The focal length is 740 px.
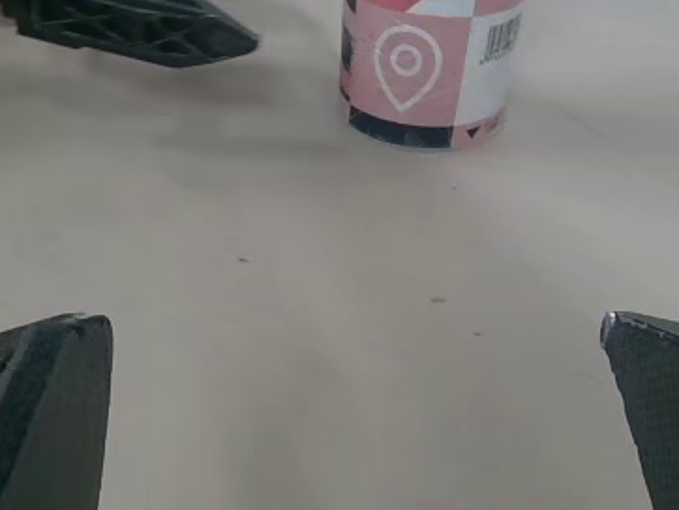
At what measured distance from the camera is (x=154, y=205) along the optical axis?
0.783 feet

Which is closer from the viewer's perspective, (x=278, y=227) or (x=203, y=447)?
(x=203, y=447)

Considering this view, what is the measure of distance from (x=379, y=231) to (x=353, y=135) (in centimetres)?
5.9

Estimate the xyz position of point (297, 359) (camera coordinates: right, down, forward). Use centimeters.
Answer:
(-1.1, 2.7, 18.9)

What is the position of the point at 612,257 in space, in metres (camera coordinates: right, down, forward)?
(0.082, 0.001, 0.226)

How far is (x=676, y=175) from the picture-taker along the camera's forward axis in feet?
0.868

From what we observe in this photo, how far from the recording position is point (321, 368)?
0.613 ft

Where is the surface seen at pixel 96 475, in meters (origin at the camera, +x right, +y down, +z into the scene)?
(-0.030, 0.027, 0.087)

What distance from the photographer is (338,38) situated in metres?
0.343

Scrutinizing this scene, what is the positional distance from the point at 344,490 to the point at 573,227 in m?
0.123

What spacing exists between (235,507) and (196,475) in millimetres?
12

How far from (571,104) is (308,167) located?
0.385 ft

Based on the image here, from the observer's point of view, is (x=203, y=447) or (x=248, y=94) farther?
(x=248, y=94)

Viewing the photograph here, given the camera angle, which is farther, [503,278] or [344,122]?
[344,122]

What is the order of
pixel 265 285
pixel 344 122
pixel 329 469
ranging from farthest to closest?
pixel 344 122 → pixel 265 285 → pixel 329 469

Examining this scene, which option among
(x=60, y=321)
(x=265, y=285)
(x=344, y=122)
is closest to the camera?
(x=60, y=321)

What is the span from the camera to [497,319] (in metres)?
0.204

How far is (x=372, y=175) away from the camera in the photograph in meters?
0.258

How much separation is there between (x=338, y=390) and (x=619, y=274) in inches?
3.77

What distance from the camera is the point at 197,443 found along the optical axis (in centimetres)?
16.5

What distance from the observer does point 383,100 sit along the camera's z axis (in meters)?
0.269

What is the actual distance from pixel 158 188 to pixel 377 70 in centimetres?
8.8

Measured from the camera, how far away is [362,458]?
0.541ft
